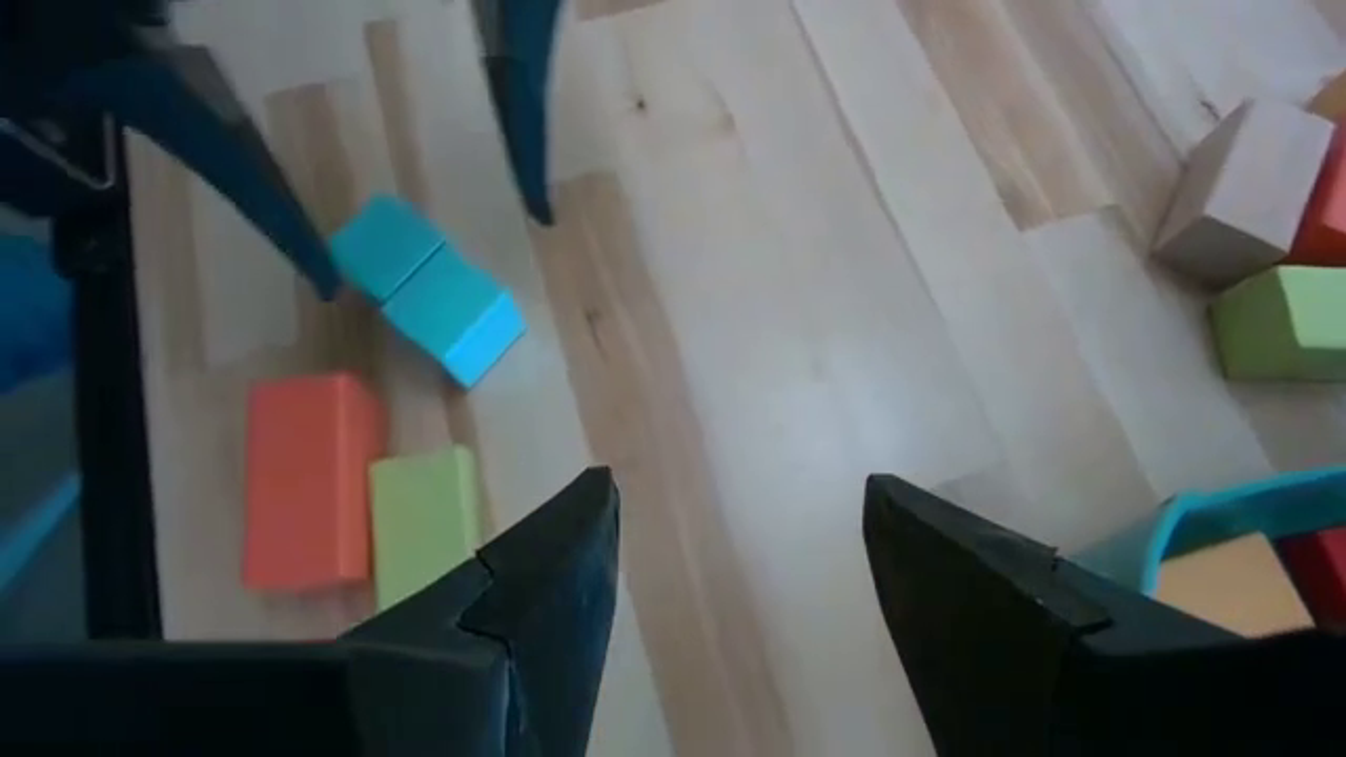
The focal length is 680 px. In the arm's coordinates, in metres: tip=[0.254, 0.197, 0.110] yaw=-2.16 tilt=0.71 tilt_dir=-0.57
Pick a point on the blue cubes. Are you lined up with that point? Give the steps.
Blue cubes: pixel (432, 295)
Going straight down, the gripper lands at: (722, 564)
Error right in the picture ≈ -0.091 m
Error up in the picture ≈ 0.079 m
Picture right, in the arm's axes = (cos(yaw), sin(yaw)) = (cos(-2.16), sin(-2.16)) = (-0.556, -0.831)
Picture up, in the arm's axes = (-sin(yaw), cos(yaw)) = (0.831, -0.556)
Move = error right × picture right + error up × picture up = -0.091 × (-0.556, -0.831) + 0.079 × (0.831, -0.556) = (0.116, 0.032) m
Goal = tip + move = (0.254, 0.197) + (0.116, 0.032) = (0.370, 0.229) m
Length of the move = √(0.116² + 0.032²) = 0.120 m
Lined up (within 0.02 m)? 0.120 ≥ 0.02, so no
